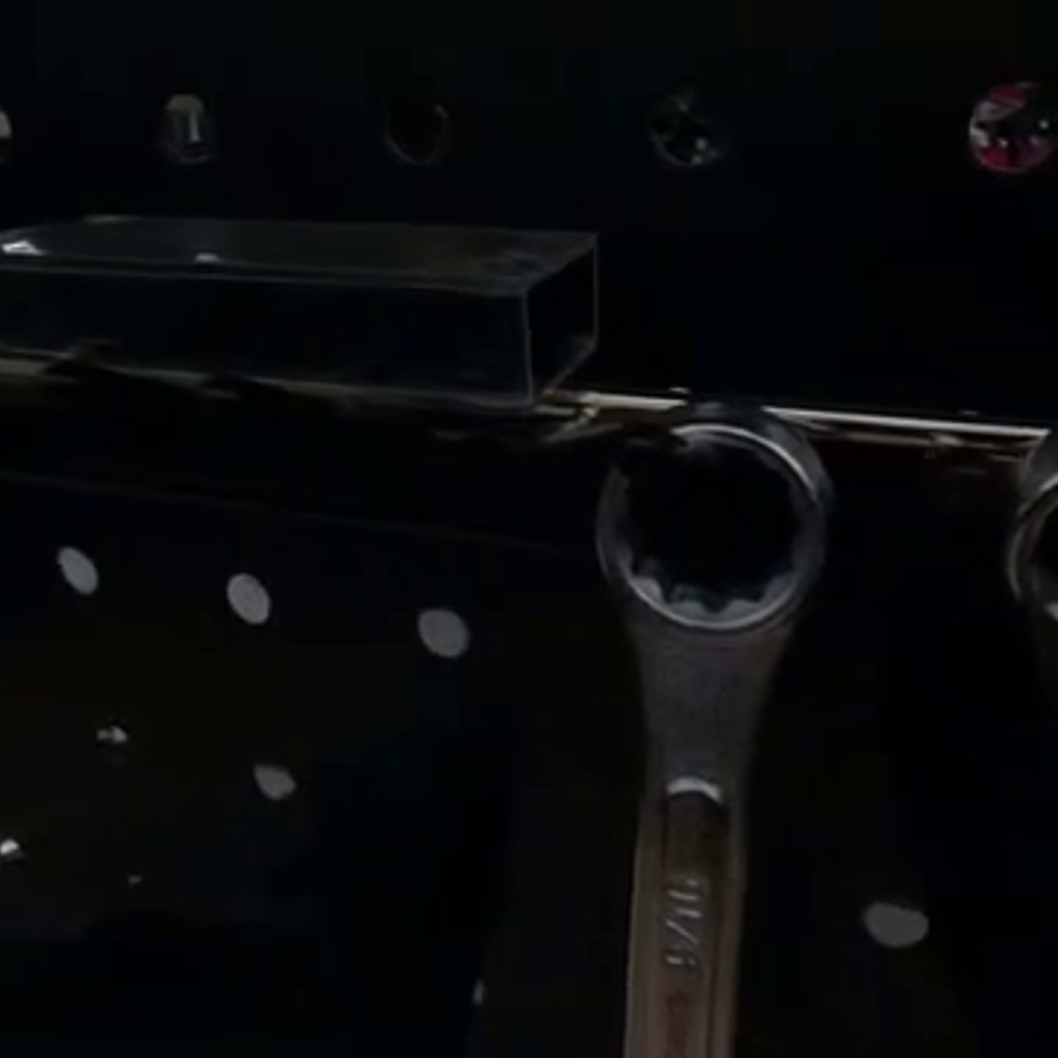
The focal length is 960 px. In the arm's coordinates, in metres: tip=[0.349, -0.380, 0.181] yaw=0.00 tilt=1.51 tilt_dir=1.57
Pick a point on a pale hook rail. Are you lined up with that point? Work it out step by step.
Pale hook rail: pixel (894, 430)
Where the gripper would land if lowered straight down: (700, 694)
Gap right in the picture ~ 0.018 m
Gap up in the picture ~ -0.004 m
Picture right, in the arm's axes = (cos(yaw), sin(yaw)) = (cos(0.00), sin(0.00)) = (1.000, 0.000)
Picture up, in the arm's axes = (-sin(yaw), cos(yaw)) = (0.000, 1.000)
Move = gap right * picture right + gap up * picture up = 0.018 * (1.000, 0.000) + (-0.004) * (0.000, 1.000) = (0.018, -0.004) m
Target = tip + move = (0.349, -0.380) + (0.018, -0.004) = (0.367, -0.384) m
Distance to move = sqrt(0.018**2 + (-0.004)**2) = 0.018 m
Lined up (within 0.02 m)? 0.018 < 0.02, so yes
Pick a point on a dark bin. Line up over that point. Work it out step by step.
Dark bin: pixel (263, 295)
Where the gripper would land if lowered straight down: (700, 694)
Gap right in the picture ~ -0.042 m
Gap up in the picture ~ 0.002 m
Picture right, in the arm's axes = (cos(yaw), sin(yaw)) = (cos(0.00), sin(0.00)) = (1.000, 0.000)
Picture up, in the arm's axes = (-sin(yaw), cos(yaw)) = (0.000, 1.000)
Move = gap right * picture right + gap up * picture up = -0.042 * (1.000, 0.000) + 0.002 * (0.000, 1.000) = (-0.042, 0.002) m
Target = tip + move = (0.349, -0.380) + (-0.042, 0.002) = (0.307, -0.378) m
Distance to move = sqrt((-0.042)**2 + 0.002**2) = 0.042 m
Lined up to begin with (within 0.02 m)? 0.042 >= 0.02, so no
